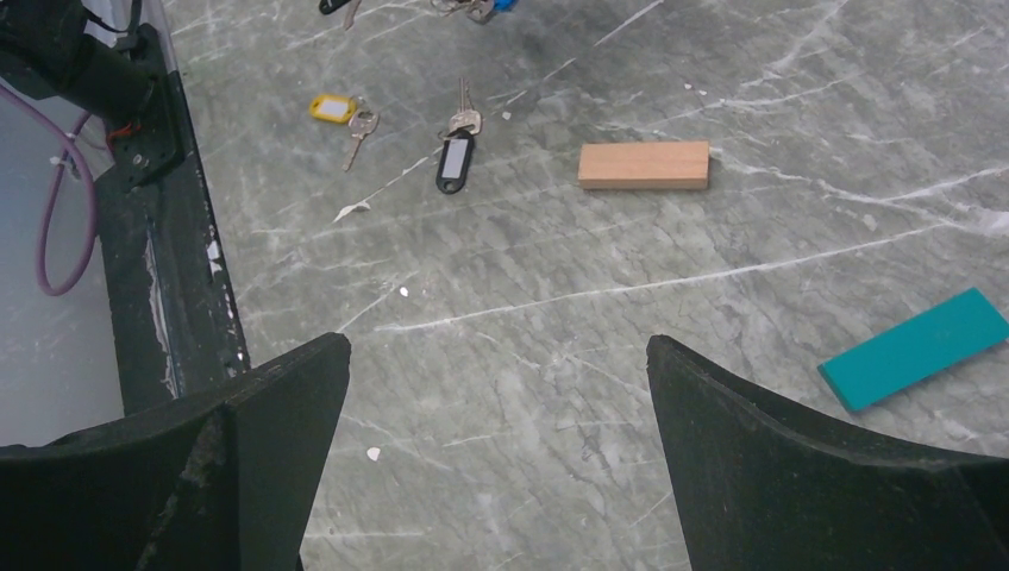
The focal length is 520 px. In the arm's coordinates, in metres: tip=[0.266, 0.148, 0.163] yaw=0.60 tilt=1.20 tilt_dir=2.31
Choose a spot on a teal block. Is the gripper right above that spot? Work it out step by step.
Teal block: at (962, 326)
Spot straight below the gripper: (596, 397)
Gap right in the picture: about 0.172 m
Gap up in the picture: about 0.025 m
Picture right, in the arm's axes = (cos(yaw), sin(yaw)) = (cos(0.60), sin(0.60)) = (0.825, 0.565)
Picture up, in the arm's axes = (-sin(yaw), cos(yaw)) = (-0.565, 0.825)
Move = gap right * picture right + gap up * picture up = 0.172 * (0.825, 0.565) + 0.025 * (-0.565, 0.825) = (0.128, 0.118) m
Goal = tip + move = (0.266, 0.148) + (0.128, 0.118) = (0.394, 0.266) m
Distance to move = sqrt(0.128^2 + 0.118^2) = 0.174 m
Lined up (within 0.02 m)? 0.174 >= 0.02, so no
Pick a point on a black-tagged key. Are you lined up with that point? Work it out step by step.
Black-tagged key: at (461, 142)
Spot straight below the gripper: (596, 397)
Gap right in the picture: about -0.087 m
Gap up in the picture: about 0.179 m
Picture right, in the arm's axes = (cos(yaw), sin(yaw)) = (cos(0.60), sin(0.60)) = (0.825, 0.565)
Picture up, in the arm's axes = (-sin(yaw), cos(yaw)) = (-0.565, 0.825)
Move = gap right * picture right + gap up * picture up = -0.087 * (0.825, 0.565) + 0.179 * (-0.565, 0.825) = (-0.173, 0.099) m
Goal = tip + move = (0.266, 0.148) + (-0.173, 0.099) = (0.093, 0.247) m
Distance to move = sqrt((-0.173)^2 + 0.099^2) = 0.199 m
Lined up (within 0.02 m)? 0.199 >= 0.02, so no
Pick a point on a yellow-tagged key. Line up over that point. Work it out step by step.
Yellow-tagged key: at (331, 107)
Spot straight below the gripper: (596, 397)
Gap right in the picture: about -0.206 m
Gap up in the picture: about 0.238 m
Picture right, in the arm's axes = (cos(yaw), sin(yaw)) = (cos(0.60), sin(0.60)) = (0.825, 0.565)
Picture up, in the arm's axes = (-sin(yaw), cos(yaw)) = (-0.565, 0.825)
Move = gap right * picture right + gap up * picture up = -0.206 * (0.825, 0.565) + 0.238 * (-0.565, 0.825) = (-0.304, 0.080) m
Goal = tip + move = (0.266, 0.148) + (-0.304, 0.080) = (-0.038, 0.228) m
Distance to move = sqrt((-0.304)^2 + 0.080^2) = 0.314 m
Lined up to begin with (within 0.02 m)? 0.314 >= 0.02, so no
